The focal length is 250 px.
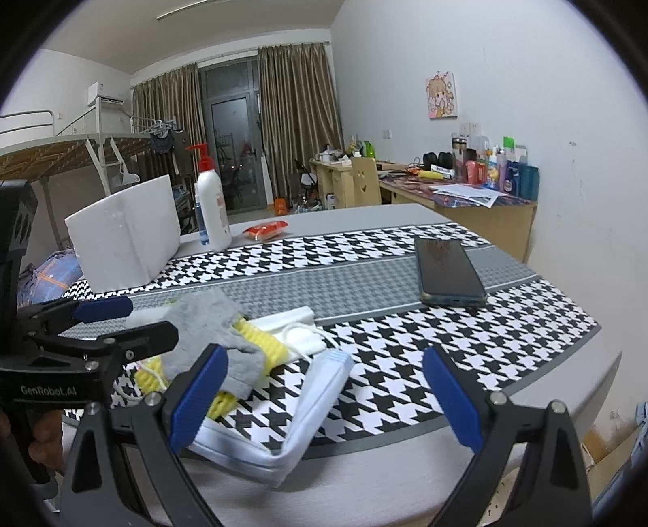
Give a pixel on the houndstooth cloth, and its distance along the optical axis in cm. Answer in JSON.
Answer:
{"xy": [364, 276], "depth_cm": 30.1}

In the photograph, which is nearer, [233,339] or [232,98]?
[233,339]

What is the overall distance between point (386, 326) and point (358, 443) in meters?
0.114

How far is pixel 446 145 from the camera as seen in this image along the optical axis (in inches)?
48.49

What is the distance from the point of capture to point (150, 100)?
8.105 ft

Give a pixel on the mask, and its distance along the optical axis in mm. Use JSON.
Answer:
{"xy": [299, 410], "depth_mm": 114}

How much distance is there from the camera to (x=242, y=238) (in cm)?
46.3

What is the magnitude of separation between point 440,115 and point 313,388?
165.1 cm

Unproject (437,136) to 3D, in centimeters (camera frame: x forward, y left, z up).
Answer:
(129.3, -72.4, 90.0)

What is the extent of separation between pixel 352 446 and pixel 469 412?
0.090m

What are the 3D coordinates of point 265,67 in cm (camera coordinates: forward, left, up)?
(267.8, 88.4, 315.2)

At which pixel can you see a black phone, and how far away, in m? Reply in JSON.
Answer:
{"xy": [445, 267], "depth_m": 0.278}

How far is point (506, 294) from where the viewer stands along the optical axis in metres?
0.235

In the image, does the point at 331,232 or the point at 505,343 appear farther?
the point at 331,232

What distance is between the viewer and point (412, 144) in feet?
5.308

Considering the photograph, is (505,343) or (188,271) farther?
(188,271)

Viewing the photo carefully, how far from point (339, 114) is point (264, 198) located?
71.14 inches

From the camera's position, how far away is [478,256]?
1.070ft

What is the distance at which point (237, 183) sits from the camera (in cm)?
364.9

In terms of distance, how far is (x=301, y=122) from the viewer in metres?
3.214

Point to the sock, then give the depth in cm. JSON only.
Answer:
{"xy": [211, 328], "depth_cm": 18.3}
